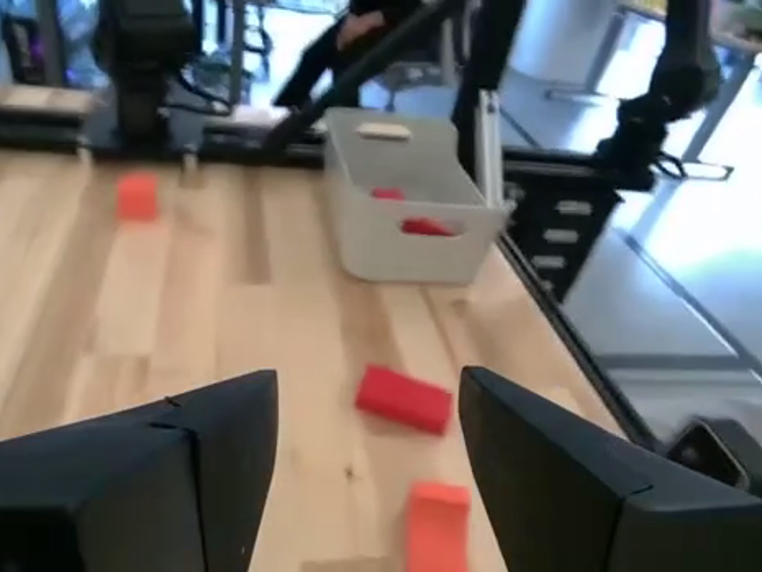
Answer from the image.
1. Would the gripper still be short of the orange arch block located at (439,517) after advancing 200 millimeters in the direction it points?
no
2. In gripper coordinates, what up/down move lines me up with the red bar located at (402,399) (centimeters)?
Go 12.5 centimeters down.
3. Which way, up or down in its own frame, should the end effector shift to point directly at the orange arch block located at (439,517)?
It's down.
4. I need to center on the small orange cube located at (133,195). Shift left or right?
That's left.
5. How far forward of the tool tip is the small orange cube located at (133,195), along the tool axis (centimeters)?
Close to 39.1 centimeters.
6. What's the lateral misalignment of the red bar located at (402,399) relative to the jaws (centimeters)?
Around 4.3 centimeters to the right.
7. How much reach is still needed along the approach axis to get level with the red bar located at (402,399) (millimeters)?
209 millimeters ahead.
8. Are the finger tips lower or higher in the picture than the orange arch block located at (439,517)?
In the picture, the finger tips appear higher than the orange arch block located at (439,517).
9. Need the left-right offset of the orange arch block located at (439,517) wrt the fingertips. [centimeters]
Best guess: 5.2 centimeters to the right.
